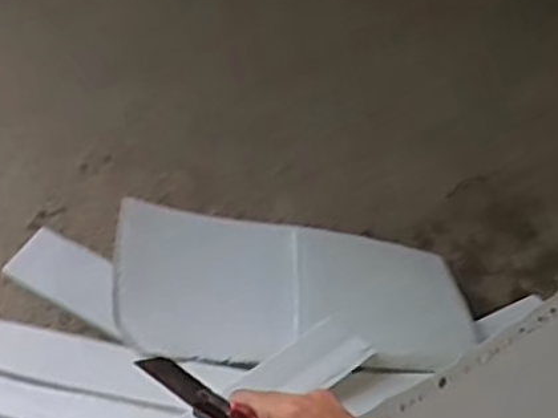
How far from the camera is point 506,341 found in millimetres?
580

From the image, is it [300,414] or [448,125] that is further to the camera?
[448,125]

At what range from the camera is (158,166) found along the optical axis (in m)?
0.996

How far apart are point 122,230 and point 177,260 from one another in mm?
69

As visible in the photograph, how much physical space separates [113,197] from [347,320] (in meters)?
0.337

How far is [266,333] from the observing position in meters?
0.773

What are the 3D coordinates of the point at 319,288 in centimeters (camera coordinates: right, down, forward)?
(4.1, 8.4, 82.6)

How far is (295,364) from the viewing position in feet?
2.440

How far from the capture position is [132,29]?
125.9 cm

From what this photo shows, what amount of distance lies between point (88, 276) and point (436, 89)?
60.4cm

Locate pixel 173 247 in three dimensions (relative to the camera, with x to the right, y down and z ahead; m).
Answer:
(-0.116, 0.042, 0.831)

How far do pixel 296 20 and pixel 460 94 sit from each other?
29.1 centimetres

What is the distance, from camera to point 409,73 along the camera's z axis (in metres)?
1.174

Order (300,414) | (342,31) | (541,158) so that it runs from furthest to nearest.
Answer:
(342,31)
(541,158)
(300,414)

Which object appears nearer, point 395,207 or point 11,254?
point 11,254

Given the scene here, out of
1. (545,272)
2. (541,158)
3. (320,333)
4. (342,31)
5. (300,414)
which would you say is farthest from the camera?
(342,31)

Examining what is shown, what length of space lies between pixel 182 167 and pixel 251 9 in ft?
1.396

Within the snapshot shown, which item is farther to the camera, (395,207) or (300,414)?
(395,207)

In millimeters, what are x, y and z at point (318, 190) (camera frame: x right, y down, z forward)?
(47, -23, 975)

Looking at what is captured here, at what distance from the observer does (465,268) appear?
0.938 m

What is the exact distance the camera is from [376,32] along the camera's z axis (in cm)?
120.7

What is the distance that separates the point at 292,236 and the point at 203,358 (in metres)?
0.203

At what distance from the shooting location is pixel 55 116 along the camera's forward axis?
104.3 centimetres
